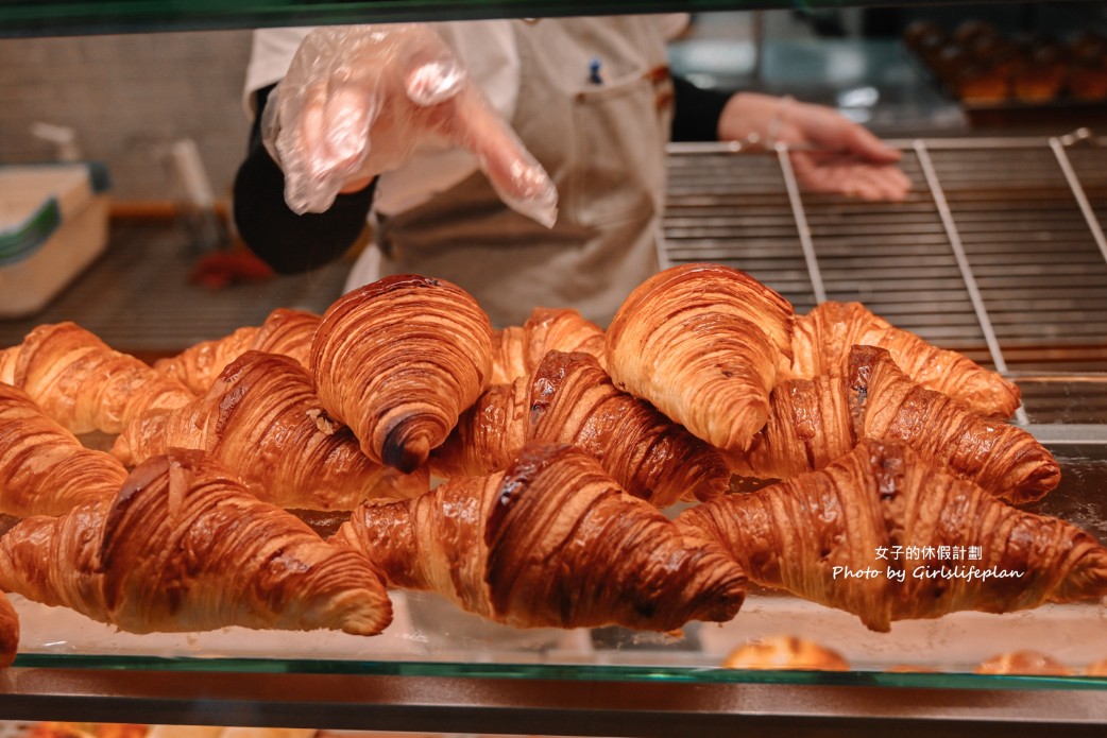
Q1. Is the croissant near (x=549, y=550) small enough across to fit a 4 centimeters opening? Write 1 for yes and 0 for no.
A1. 0

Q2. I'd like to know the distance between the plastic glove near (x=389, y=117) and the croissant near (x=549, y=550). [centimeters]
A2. 25.4

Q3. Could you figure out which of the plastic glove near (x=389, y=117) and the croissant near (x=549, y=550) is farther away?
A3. plastic glove

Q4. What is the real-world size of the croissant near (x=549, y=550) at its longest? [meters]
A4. 0.173

